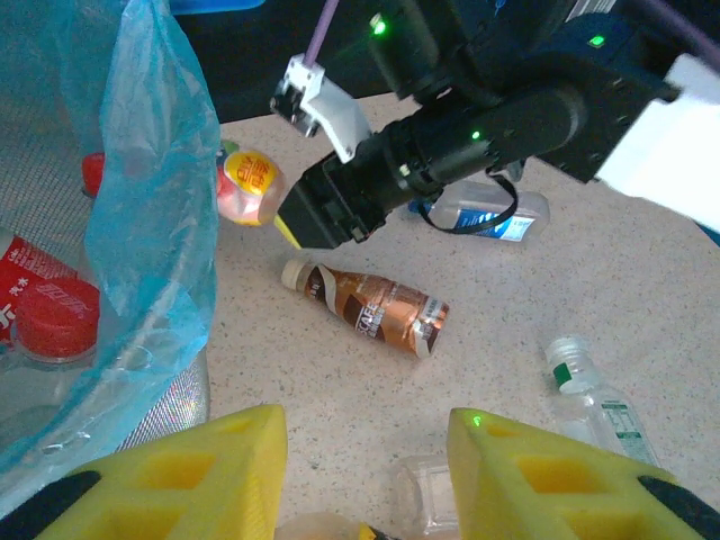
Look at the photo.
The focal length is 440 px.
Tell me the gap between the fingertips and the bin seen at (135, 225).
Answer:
About 10.0 centimeters from the bin seen at (135, 225).
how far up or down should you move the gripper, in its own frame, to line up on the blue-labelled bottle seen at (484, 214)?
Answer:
Move the gripper 9.8 centimeters down.
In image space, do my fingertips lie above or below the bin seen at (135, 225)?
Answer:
The fingertips appear below the bin seen at (135, 225) in the frame.
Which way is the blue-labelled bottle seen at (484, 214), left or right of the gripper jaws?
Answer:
Right, I think.
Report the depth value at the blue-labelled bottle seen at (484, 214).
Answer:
Depth: 49.8 centimeters.
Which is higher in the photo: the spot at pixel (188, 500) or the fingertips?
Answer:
The fingertips are higher in the photo.
